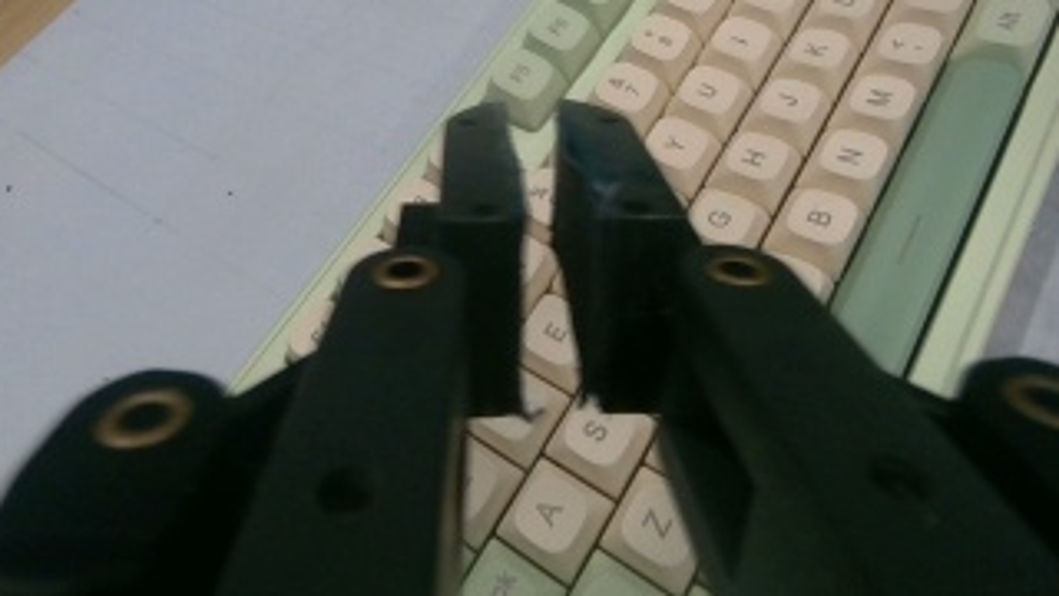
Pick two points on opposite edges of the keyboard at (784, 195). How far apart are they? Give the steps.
Physical span ≈ 13.5 cm
Edges: (479, 73), (1008, 284)
Apparent span = √((1008 − 479)² + (284 − 73)²) = 570 px
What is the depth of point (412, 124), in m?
0.25
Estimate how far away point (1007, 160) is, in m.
0.17
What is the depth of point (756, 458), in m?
0.06
